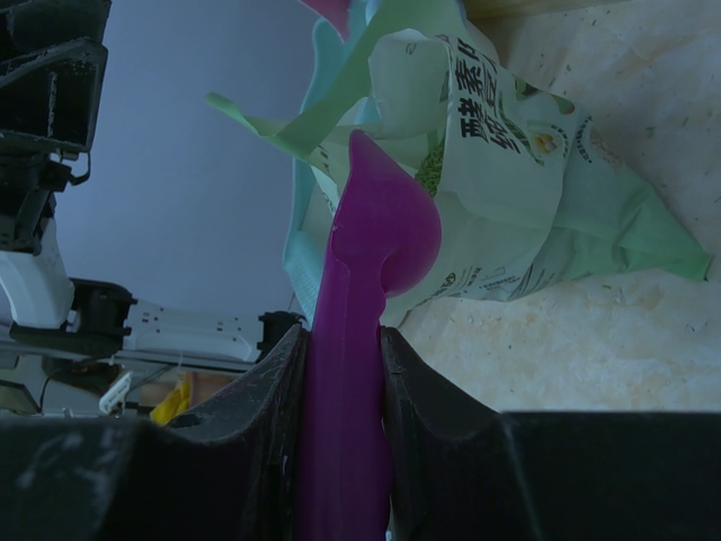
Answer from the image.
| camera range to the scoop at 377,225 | 17 centimeters |
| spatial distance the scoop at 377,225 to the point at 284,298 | 92 centimeters |
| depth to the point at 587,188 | 31 centimeters |
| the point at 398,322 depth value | 61 centimeters |
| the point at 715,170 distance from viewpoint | 30 centimeters |
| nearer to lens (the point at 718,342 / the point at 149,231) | the point at 718,342 |
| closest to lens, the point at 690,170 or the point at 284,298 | the point at 690,170 |
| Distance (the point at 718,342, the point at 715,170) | 12 centimeters |
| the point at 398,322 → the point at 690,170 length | 38 centimeters |
